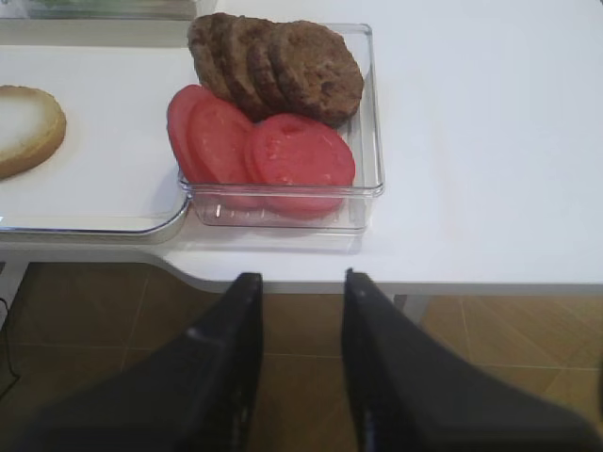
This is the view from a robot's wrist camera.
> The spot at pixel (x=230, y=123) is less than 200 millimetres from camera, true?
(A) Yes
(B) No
B
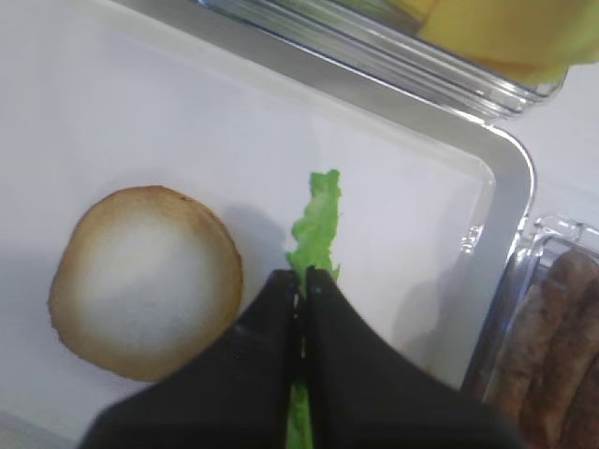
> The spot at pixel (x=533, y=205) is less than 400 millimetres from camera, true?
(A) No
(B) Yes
B
